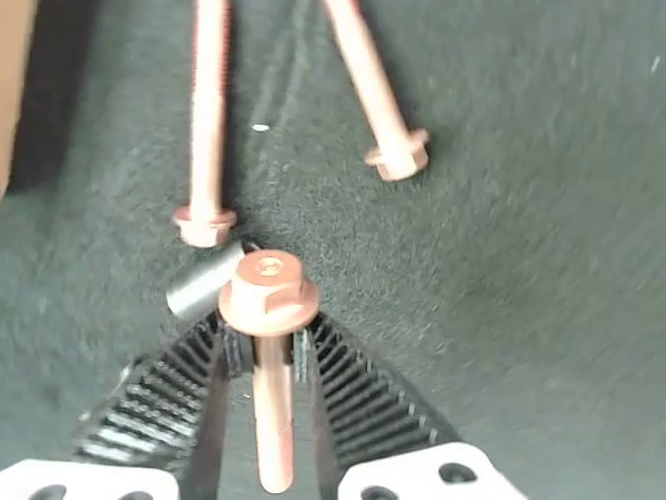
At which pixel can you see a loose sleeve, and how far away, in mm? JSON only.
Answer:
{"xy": [203, 284], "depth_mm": 164}

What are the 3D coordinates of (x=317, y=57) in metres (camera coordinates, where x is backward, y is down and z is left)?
(-0.147, -0.055, 0.004)

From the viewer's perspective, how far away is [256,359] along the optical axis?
125mm

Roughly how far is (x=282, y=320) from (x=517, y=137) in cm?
9.4

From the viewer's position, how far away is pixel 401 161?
0.152 m

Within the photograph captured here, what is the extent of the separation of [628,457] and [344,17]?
0.669ft

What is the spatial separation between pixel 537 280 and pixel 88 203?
0.153 m

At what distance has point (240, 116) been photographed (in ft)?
0.504

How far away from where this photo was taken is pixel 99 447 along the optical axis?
0.272 ft

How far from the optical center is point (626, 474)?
0.221 meters

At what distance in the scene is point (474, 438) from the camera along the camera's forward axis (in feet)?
0.698

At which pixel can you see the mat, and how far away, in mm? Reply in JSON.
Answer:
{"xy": [527, 272], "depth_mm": 180}

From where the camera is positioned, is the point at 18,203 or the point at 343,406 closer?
the point at 343,406

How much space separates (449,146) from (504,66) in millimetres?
27

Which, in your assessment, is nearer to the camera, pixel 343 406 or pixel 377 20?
pixel 343 406

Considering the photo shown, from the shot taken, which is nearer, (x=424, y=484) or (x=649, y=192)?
(x=424, y=484)

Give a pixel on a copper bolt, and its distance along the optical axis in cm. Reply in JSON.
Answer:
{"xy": [272, 422], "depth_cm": 13.7}

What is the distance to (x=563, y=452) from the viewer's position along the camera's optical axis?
216 mm

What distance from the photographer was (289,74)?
149mm

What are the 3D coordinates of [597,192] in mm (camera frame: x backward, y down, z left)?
(-168, -18, -84)
